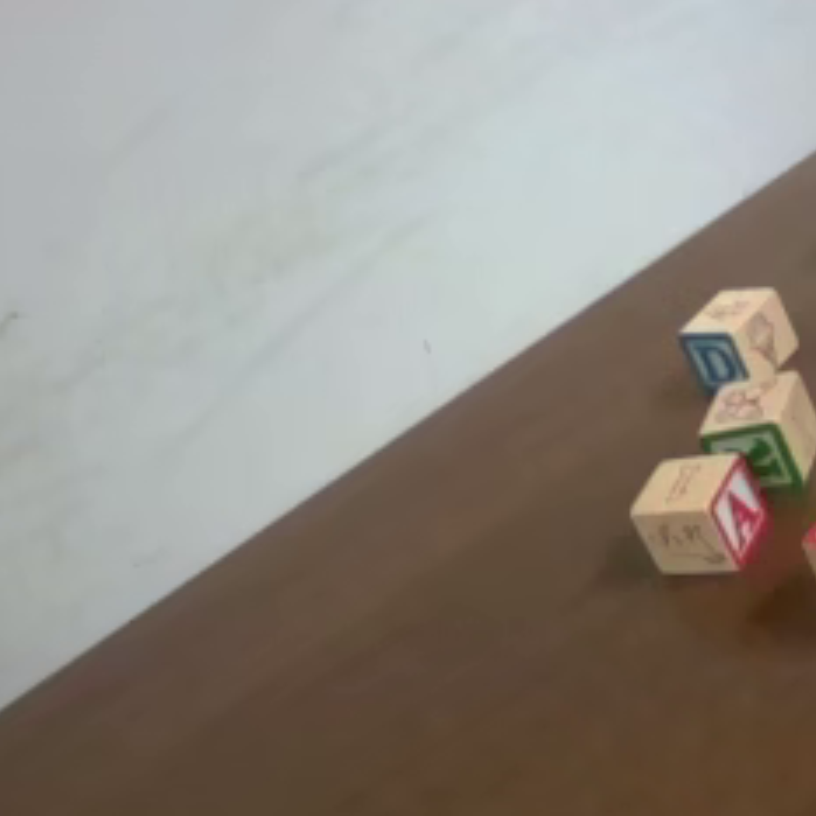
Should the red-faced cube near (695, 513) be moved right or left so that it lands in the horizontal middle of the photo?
left
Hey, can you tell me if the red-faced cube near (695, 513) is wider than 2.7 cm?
Yes.
